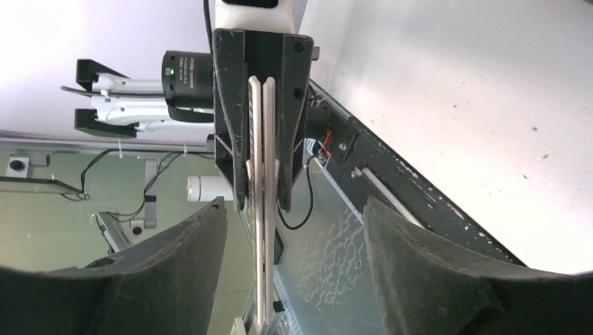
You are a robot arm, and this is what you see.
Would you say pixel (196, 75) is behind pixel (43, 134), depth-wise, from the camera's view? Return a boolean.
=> false
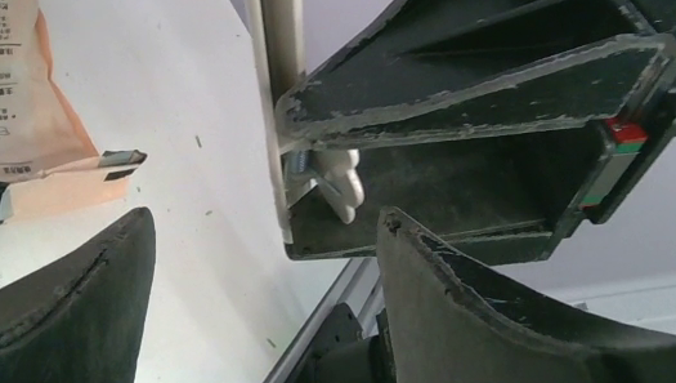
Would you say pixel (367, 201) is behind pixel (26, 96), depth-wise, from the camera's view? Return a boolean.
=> false
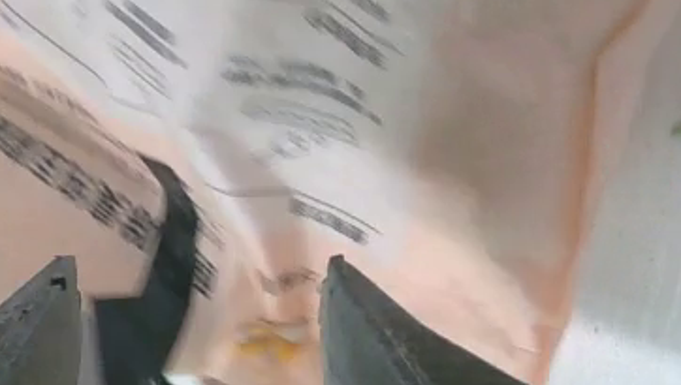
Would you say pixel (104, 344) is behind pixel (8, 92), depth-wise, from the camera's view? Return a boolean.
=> false
